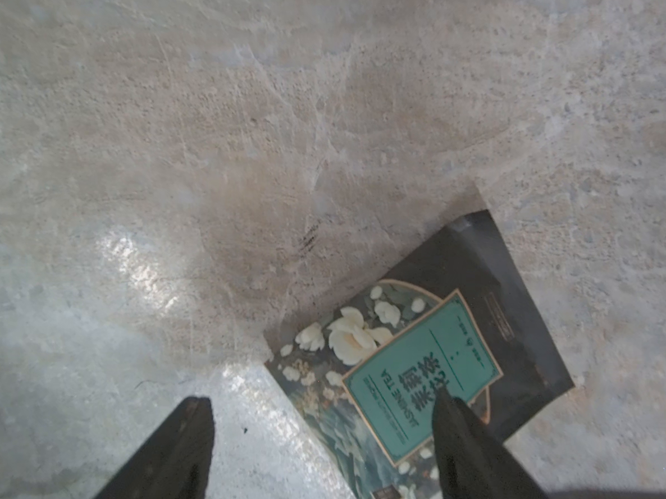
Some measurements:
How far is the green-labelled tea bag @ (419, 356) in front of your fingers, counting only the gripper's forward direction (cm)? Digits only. 3.1
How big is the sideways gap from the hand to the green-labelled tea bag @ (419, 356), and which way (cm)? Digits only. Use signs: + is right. 3.3
